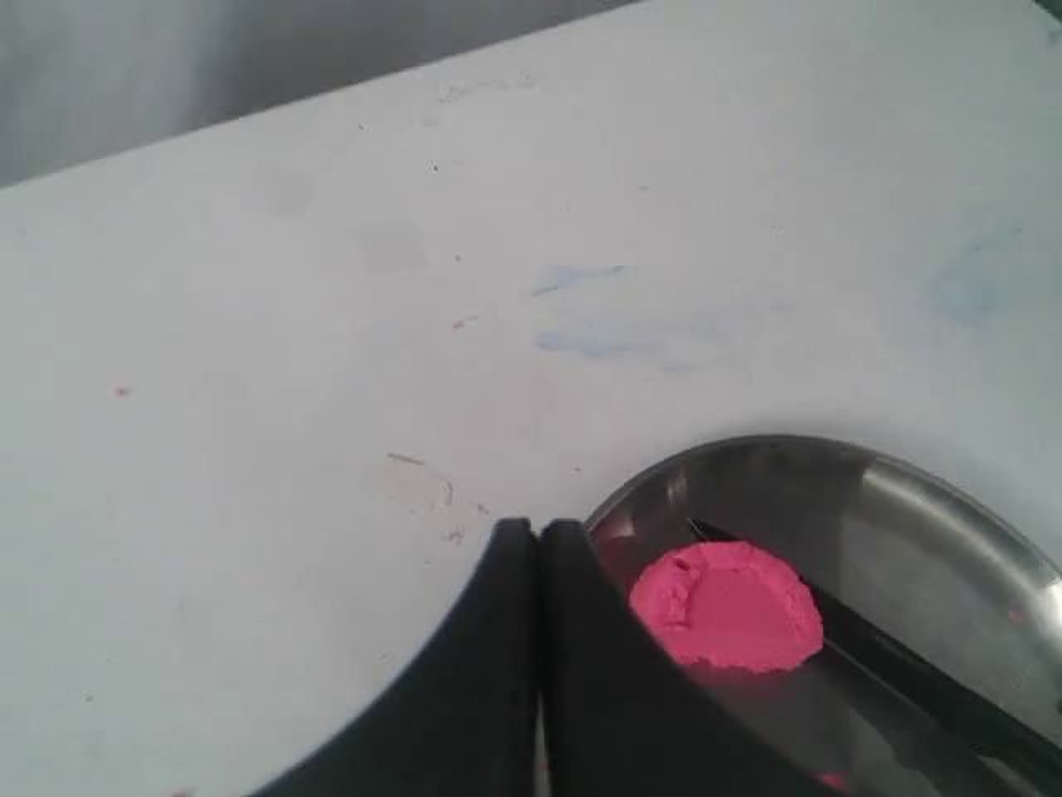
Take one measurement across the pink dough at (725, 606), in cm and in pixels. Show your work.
True size ≈ 4.4 cm
Opposite edges: (725, 543), (725, 666)
Size in pixels = 666 − 543 = 123 px
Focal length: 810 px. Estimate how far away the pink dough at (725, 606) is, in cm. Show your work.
Distance from the camera = focal length × true size / size in pixels = 810 × 4.4 / 123 = 29.0 cm
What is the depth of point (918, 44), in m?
0.610
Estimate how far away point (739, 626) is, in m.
0.298
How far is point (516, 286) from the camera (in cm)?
41.1
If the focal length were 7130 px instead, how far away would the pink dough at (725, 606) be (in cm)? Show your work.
Distance from the camera = focal length × true size / size in pixels = 7130 × 4.4 / 123 = 255.1 cm
